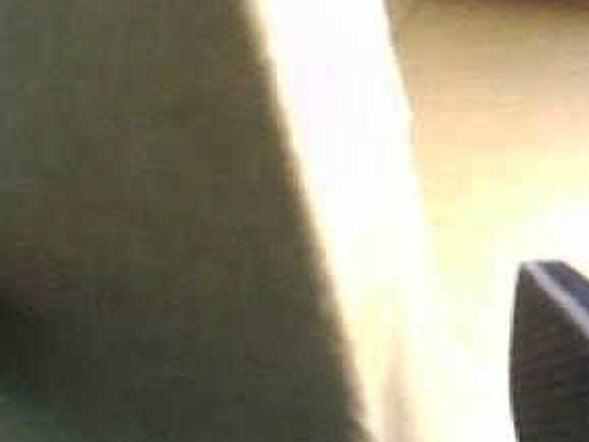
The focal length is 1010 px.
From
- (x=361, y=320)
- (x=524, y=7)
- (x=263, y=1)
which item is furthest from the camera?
(x=524, y=7)

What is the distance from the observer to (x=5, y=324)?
0.123 metres

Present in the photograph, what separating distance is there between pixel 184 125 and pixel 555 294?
0.143ft

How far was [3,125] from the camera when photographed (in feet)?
0.333

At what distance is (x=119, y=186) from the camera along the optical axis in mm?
101

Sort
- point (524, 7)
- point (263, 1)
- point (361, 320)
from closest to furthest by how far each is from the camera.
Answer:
point (263, 1), point (361, 320), point (524, 7)

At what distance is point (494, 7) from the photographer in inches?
13.91

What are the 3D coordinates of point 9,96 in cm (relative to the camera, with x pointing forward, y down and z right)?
(9.8, -1.2, -2.8)

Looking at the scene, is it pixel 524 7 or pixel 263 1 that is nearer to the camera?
pixel 263 1

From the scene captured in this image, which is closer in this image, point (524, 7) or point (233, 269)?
point (233, 269)

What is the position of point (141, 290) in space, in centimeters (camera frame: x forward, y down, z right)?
(10.9, 0.7, -1.6)

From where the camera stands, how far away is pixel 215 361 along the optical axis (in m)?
0.112

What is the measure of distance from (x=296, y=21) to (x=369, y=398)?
0.042m

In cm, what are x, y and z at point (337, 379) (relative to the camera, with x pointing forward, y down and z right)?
(10.7, 1.6, 0.4)

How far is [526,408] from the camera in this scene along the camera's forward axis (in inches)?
4.70

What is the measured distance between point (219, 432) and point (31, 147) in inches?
1.59

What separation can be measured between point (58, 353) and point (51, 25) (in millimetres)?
47

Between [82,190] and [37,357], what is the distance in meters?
0.031

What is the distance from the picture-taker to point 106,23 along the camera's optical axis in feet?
0.289

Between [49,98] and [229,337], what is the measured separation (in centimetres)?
3.2

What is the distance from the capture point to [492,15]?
349 mm

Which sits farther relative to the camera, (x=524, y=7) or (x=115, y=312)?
(x=524, y=7)

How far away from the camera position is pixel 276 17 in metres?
0.084
